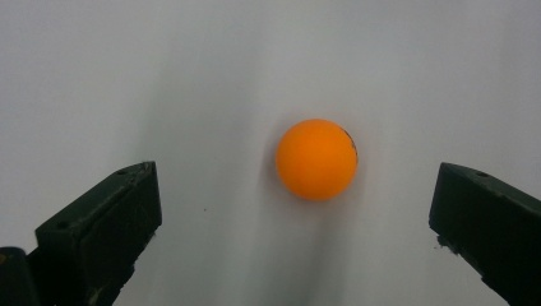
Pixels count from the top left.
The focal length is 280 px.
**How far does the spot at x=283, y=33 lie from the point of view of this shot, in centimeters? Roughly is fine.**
18 cm

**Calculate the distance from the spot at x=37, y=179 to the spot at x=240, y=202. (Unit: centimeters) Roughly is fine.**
14 cm

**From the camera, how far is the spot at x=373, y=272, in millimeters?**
149 mm

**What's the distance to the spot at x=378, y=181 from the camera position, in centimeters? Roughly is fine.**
16 cm

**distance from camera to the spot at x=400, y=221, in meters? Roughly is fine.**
0.15 m

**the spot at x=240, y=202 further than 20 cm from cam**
No

